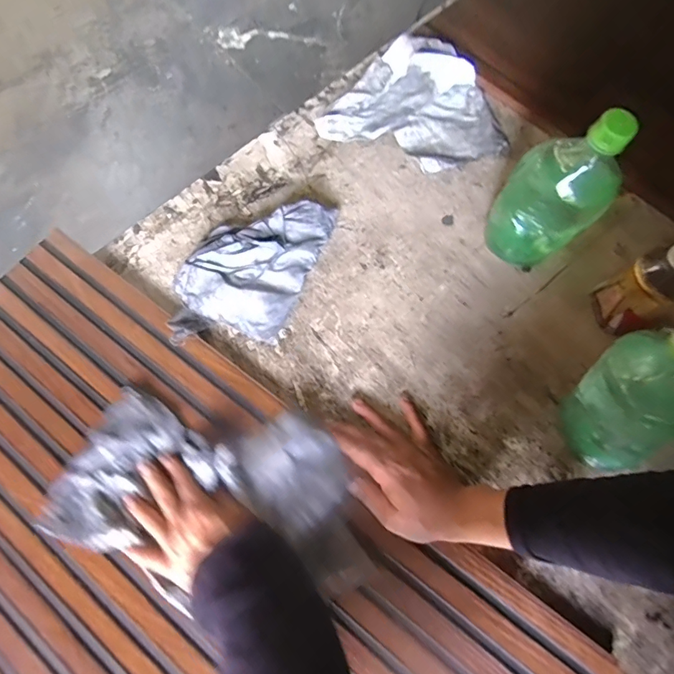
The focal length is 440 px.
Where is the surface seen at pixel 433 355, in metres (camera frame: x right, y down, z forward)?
(0.110, 0.021, 0.505)

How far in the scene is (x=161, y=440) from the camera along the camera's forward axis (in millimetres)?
462

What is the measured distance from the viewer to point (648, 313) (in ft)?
1.44

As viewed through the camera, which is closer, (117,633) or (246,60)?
(117,633)

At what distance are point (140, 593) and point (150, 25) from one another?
2376 millimetres

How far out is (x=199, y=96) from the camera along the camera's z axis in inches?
73.12

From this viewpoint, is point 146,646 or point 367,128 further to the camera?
point 367,128

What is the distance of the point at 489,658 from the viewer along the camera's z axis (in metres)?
0.39

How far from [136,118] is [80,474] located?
5.945 ft

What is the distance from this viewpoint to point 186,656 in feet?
1.32

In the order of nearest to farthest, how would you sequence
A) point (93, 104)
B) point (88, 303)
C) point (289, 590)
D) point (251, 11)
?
point (289, 590), point (88, 303), point (93, 104), point (251, 11)

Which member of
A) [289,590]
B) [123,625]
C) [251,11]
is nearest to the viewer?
[289,590]

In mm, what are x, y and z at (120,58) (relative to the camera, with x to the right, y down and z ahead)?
(-974, -1254, 1979)

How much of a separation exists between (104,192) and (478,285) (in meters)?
1.62

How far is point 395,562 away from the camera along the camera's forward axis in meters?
0.41

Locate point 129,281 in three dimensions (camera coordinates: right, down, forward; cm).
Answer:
(-26.4, -7.1, 55.9)

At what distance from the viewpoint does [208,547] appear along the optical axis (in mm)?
386

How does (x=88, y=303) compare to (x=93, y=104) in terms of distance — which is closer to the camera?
(x=88, y=303)

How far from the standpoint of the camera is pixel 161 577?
0.41 meters

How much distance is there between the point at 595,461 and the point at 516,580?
13.8 centimetres

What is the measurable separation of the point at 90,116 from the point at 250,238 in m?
1.78

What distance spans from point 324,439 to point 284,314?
0.16 meters

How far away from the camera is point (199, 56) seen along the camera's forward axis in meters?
1.86
